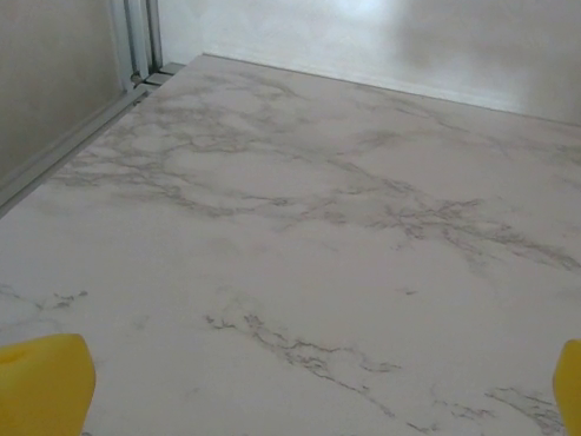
Query: Compute the norm of the vector from the spot at (539, 342) to the spot at (175, 86).
A. 8.2 centimetres B. 17.2 centimetres C. 76.5 centimetres D. 36.3 centimetres
Result: D
Query: Compute the norm of the vector from the spot at (149, 46) to the metal rail at pixel (50, 162).
A. 128.0 centimetres B. 20.4 centimetres C. 37.7 centimetres D. 69.4 centimetres
Result: B
Query: Compute the norm of the vector from the spot at (426, 11) to the spot at (486, 77).
A. 8.8 centimetres B. 18.5 centimetres C. 38.6 centimetres D. 4.2 centimetres
Result: A
Query: Compute the norm of the vector from the spot at (542, 339) to the spot at (250, 220).
A. 18.0 centimetres B. 29.8 centimetres
Result: A
